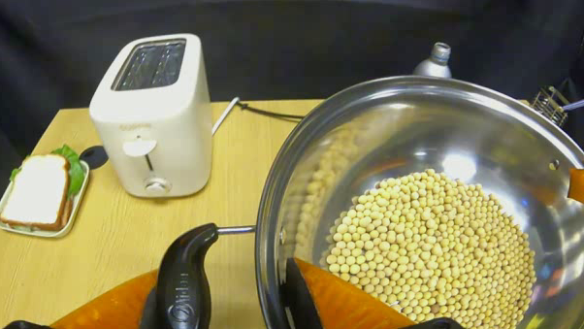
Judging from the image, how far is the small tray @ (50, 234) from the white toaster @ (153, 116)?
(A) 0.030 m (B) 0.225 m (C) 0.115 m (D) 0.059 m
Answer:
(B) 0.225 m
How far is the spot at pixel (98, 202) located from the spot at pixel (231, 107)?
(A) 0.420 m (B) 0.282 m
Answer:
(B) 0.282 m
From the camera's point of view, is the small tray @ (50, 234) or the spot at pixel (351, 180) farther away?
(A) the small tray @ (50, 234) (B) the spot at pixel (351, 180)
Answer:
(A) the small tray @ (50, 234)
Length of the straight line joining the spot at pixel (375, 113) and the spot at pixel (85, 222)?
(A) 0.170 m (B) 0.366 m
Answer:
(B) 0.366 m
